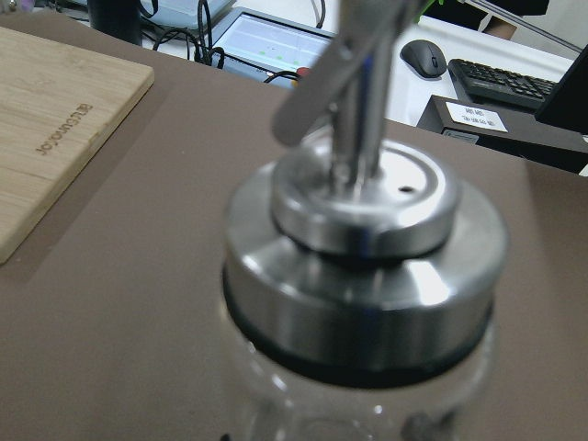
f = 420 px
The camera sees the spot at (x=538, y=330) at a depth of 12.3 inches.
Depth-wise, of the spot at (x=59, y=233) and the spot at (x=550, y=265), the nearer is the spot at (x=59, y=233).
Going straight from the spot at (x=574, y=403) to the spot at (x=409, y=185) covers 8.4 inches.
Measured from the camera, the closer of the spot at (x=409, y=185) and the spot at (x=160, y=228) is the spot at (x=409, y=185).
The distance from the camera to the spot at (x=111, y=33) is 23.6 inches.
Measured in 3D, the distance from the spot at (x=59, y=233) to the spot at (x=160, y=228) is 2.6 inches.
